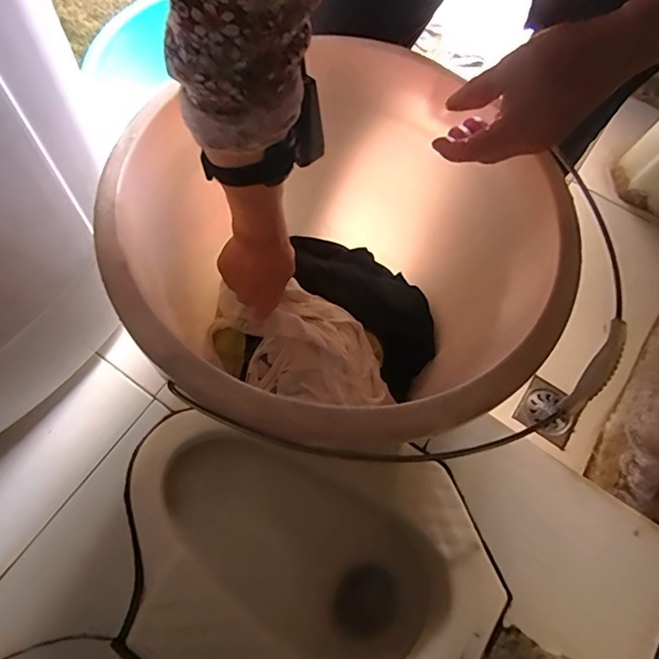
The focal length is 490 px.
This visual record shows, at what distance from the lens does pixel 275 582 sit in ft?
1.968

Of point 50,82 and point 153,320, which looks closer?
point 153,320

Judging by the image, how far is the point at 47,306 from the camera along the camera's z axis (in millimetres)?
496

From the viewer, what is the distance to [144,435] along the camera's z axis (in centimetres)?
63.2

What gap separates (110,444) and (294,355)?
0.275 metres

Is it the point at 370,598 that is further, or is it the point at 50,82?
the point at 370,598

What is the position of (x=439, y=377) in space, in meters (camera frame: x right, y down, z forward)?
(0.122, 0.053, 0.559)

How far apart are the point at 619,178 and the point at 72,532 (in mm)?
1154

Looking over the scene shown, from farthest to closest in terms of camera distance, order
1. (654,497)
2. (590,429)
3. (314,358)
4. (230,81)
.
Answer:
1. (590,429)
2. (654,497)
3. (314,358)
4. (230,81)

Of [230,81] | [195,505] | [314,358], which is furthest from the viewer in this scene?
[195,505]

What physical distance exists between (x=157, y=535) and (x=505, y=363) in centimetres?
47.6

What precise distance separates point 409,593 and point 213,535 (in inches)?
9.80

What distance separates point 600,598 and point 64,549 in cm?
63.8

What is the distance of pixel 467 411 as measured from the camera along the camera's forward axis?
0.322 metres

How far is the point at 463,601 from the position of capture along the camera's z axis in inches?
23.22

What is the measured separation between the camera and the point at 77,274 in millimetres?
498

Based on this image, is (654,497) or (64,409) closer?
(64,409)

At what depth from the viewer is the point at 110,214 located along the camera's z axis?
0.341 metres

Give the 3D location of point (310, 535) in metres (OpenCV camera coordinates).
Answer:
(-0.025, 0.265, 0.636)

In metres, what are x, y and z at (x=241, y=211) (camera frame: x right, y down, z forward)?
(-0.078, -0.104, 0.425)

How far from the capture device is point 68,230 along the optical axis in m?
0.447

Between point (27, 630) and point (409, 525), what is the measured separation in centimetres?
45.9

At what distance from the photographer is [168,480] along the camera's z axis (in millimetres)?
617
